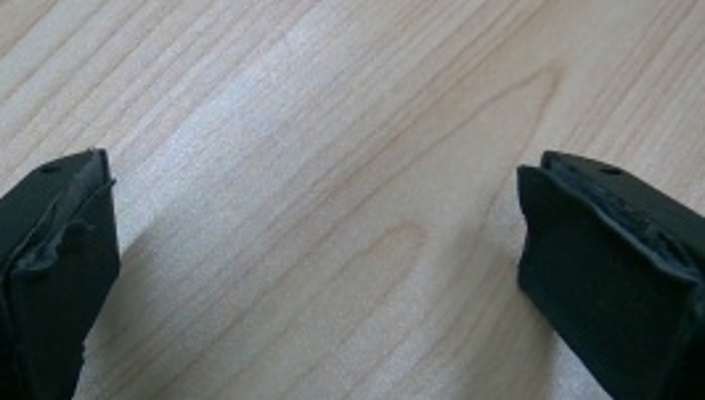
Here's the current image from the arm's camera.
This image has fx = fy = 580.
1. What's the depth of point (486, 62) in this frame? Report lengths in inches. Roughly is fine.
5
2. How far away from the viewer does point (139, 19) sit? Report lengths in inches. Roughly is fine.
5
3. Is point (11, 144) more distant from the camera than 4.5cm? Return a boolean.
True
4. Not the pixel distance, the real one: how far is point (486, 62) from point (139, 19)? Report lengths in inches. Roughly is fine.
3
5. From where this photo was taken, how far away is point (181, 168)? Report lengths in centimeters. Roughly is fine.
11
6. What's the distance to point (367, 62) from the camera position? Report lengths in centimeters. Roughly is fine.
12
